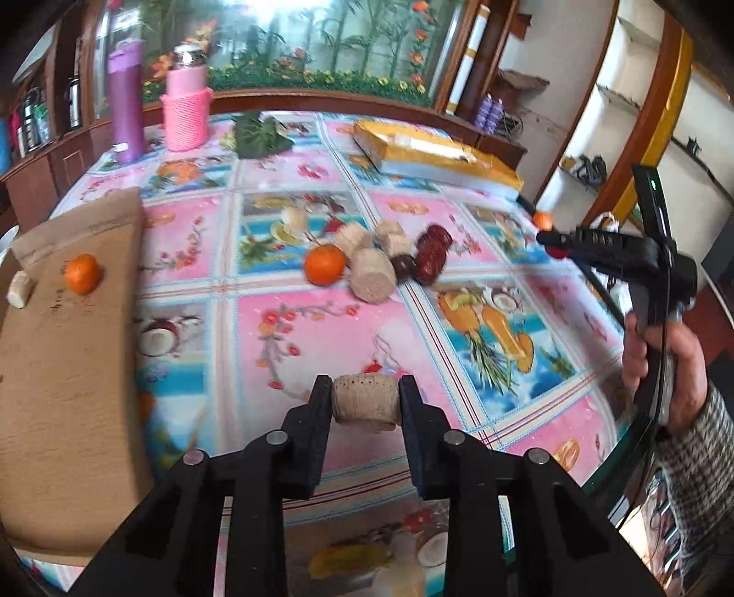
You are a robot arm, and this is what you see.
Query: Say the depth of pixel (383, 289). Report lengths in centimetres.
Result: The camera is 19.6 cm from pixel (383, 289).
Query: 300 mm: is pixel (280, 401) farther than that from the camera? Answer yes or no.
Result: No.
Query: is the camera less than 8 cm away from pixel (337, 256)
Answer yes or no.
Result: No.
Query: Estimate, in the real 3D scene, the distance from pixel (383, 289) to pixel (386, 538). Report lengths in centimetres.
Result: The distance is about 15.7 cm.
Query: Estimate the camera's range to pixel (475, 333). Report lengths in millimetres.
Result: 213 mm.
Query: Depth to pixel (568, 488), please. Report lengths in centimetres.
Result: Roughly 4.7 cm.
